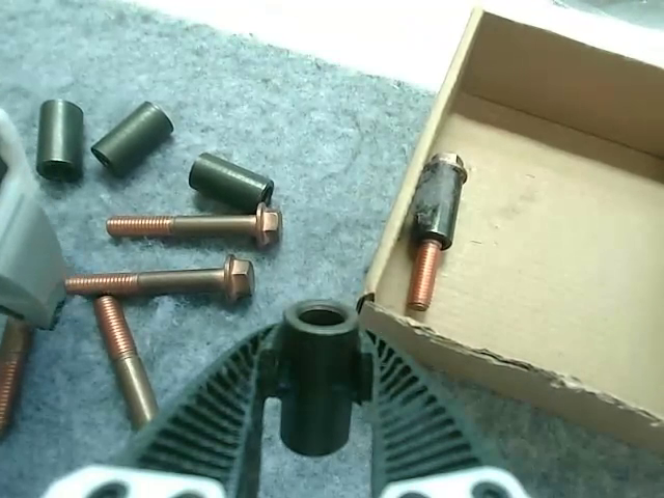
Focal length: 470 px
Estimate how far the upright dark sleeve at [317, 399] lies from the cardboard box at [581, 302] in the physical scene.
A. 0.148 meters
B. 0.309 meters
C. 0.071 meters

A. 0.148 meters

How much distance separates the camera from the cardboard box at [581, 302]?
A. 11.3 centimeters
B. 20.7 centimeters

B. 20.7 centimeters

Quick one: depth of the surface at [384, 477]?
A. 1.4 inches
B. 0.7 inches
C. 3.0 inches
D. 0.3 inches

C. 3.0 inches

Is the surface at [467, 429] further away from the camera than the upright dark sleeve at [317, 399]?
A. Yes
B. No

B. No

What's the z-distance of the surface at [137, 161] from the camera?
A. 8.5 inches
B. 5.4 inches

A. 8.5 inches

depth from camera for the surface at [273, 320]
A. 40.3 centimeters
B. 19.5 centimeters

B. 19.5 centimeters

